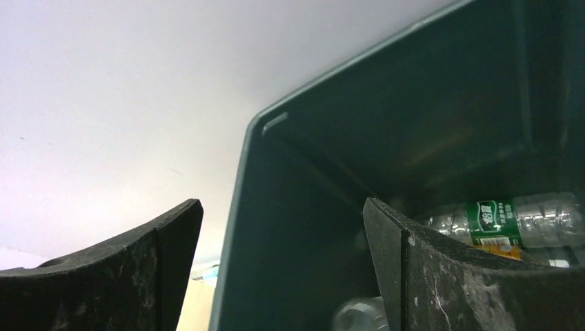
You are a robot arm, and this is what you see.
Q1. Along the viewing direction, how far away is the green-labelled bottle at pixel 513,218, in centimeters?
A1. 38.0 centimeters

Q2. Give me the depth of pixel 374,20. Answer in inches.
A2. 10.4 inches

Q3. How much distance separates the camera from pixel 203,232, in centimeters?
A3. 64.3 centimeters

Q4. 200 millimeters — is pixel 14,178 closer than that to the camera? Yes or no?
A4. no

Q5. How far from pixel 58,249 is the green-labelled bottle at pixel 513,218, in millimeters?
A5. 961 millimeters

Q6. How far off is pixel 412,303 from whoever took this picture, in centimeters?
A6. 9.2 centimeters

